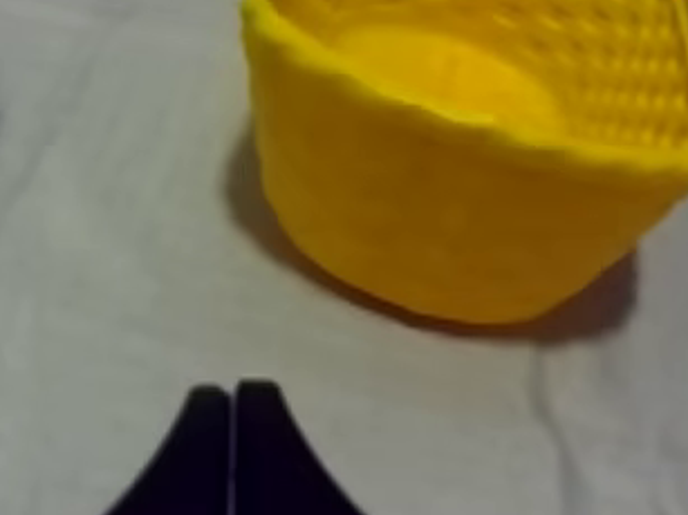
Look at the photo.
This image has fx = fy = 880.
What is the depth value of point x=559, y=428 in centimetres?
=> 32.3
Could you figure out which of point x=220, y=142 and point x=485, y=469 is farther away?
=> point x=220, y=142
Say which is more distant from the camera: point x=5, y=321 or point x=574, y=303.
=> point x=574, y=303
